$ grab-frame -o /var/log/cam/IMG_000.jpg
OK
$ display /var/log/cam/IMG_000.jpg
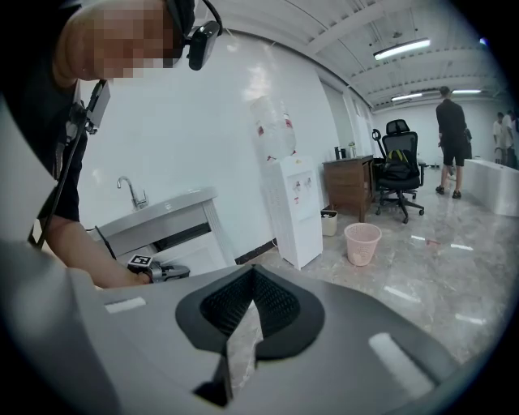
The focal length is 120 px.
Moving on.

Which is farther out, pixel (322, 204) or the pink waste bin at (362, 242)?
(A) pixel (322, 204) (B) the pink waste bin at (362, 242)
(A)
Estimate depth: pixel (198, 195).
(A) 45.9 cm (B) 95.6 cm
(A)
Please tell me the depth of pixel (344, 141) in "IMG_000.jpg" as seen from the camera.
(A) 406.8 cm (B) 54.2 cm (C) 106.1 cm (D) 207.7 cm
(D)
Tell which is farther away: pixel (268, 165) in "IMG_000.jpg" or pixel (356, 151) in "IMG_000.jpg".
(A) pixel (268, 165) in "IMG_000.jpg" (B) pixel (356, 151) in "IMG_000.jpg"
(B)
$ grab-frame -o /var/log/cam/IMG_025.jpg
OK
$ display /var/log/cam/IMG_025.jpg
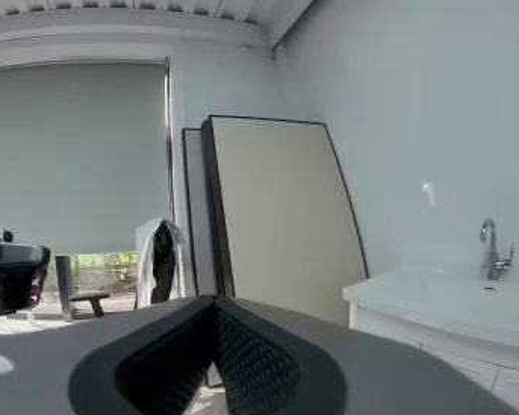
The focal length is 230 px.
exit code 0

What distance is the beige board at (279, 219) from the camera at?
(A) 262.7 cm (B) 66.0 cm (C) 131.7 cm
(C)
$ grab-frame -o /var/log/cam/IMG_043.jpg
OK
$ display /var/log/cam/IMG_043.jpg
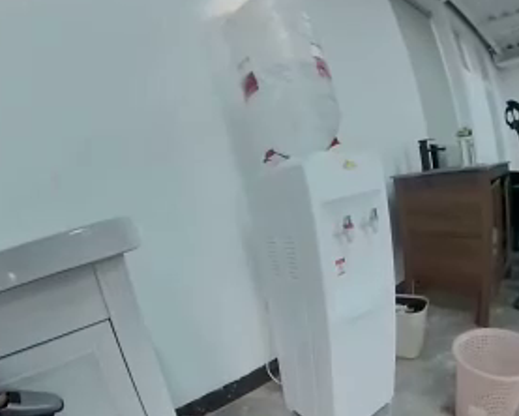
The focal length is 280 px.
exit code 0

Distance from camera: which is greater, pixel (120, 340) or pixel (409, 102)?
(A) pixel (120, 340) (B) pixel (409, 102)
(B)
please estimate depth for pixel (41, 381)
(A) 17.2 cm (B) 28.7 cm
(B)
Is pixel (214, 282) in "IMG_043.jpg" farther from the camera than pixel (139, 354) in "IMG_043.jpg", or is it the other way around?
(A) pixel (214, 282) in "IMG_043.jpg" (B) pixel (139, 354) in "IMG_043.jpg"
(A)
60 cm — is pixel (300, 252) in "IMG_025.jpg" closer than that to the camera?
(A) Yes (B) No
(B)
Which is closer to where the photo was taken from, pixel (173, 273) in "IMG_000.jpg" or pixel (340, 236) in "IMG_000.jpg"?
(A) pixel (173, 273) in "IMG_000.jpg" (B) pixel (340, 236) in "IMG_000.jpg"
(A)
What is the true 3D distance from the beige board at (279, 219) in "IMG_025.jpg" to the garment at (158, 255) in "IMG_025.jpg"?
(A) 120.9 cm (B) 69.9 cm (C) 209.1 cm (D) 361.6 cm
(B)
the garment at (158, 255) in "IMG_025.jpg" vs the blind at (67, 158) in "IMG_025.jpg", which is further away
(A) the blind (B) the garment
(A)
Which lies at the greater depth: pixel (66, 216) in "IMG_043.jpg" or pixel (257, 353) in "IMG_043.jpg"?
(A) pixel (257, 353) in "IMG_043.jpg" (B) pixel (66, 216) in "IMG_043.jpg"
(A)
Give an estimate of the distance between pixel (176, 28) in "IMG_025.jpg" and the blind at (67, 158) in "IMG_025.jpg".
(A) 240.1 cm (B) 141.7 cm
(B)
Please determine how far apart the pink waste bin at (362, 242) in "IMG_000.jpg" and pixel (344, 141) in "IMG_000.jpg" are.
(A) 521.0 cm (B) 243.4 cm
(B)
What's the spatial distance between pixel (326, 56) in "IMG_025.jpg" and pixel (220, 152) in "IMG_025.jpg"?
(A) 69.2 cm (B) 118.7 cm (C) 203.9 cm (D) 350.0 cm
(B)
